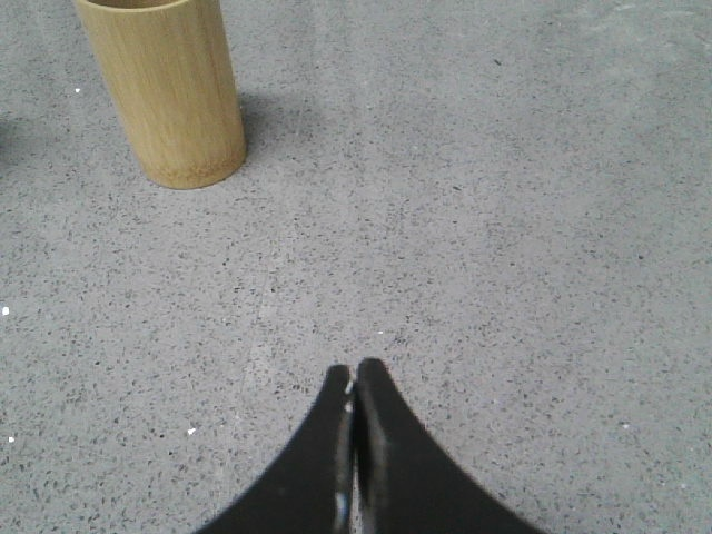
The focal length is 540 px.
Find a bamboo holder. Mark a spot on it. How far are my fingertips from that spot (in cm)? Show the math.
Where the fingertips would meet: pixel (362, 403), depth ~ 11.7 cm
Bamboo holder: pixel (161, 55), depth ~ 30.5 cm
Forward = object depth - fingertip depth = 30.5 - 11.7 = 18.8 cm
Right of the fingertips ~ -11.1 cm
Down from the fingertips ~ -14.3 cm
Total distance = sqrt(forward**2 + right**2 + down**2) = sqrt(18.8**2 + (-11.1)**2 + (-14.3)**2) = 26.1 cm
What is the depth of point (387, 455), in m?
0.079
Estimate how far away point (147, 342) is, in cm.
30.3
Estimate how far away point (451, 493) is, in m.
0.069
